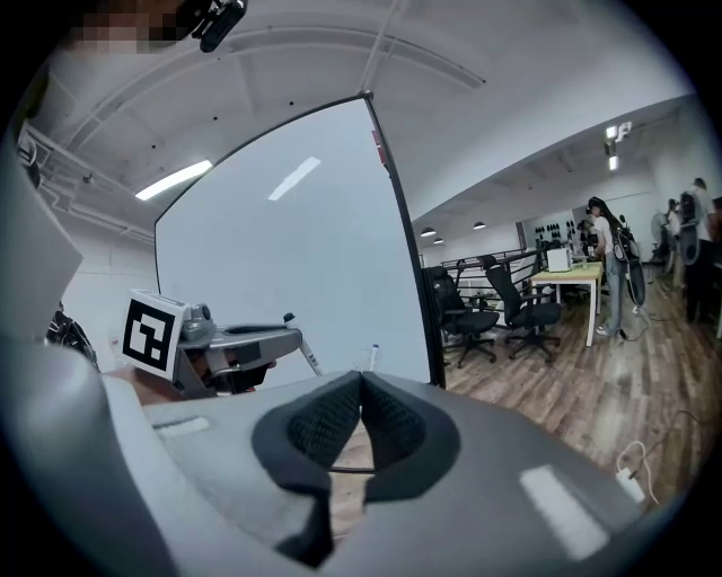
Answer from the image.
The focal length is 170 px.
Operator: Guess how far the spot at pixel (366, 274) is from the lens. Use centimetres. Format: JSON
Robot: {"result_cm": 41.7}
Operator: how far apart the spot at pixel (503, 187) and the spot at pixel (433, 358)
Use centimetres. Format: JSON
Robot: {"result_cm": 491.6}
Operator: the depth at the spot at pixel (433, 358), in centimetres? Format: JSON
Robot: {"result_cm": 41.2}
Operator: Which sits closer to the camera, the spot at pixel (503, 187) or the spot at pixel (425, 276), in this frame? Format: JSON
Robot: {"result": "spot at pixel (425, 276)"}
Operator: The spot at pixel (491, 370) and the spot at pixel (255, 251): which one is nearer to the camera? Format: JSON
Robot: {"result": "spot at pixel (255, 251)"}
